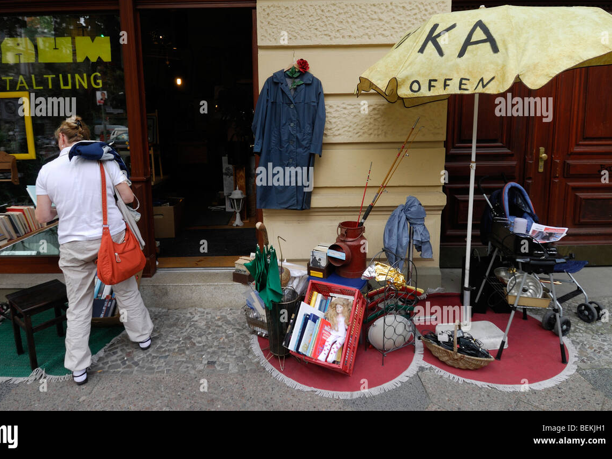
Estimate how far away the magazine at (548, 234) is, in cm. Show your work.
Opposite edges: (529, 230), (565, 235)
Real span ~ 33.1 cm
Apparent span = sqrt((565 - 529)**2 + (235 - 230)**2) = 36 px
Focal length ~ 420 px
Distance = focal length * real span / apparent span = 420 * 33.1 / 36 = 386.2 cm
